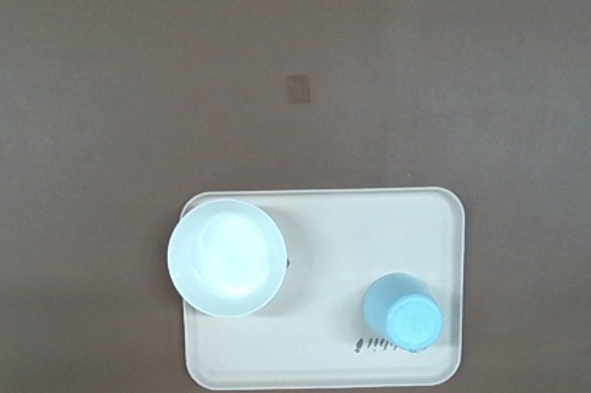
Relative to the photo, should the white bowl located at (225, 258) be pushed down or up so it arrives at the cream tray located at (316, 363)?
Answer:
down
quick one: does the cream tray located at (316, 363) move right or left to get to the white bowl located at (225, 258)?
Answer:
left
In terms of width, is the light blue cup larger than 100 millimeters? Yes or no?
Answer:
No
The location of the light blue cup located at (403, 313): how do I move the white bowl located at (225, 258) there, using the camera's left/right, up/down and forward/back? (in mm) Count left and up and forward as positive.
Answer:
(-172, -53, -65)
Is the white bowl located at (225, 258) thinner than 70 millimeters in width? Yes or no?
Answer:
No
